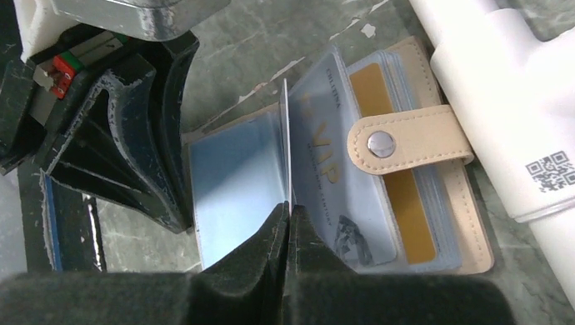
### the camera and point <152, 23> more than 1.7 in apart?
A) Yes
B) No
A

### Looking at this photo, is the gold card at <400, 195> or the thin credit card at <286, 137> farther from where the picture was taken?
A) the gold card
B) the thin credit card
B

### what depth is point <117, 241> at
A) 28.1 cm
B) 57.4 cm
A

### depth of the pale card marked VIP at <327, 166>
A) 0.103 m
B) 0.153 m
B

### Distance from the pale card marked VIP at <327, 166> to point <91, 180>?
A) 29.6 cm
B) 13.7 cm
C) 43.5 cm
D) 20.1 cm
B

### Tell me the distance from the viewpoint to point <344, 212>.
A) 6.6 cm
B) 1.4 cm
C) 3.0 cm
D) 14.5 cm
D

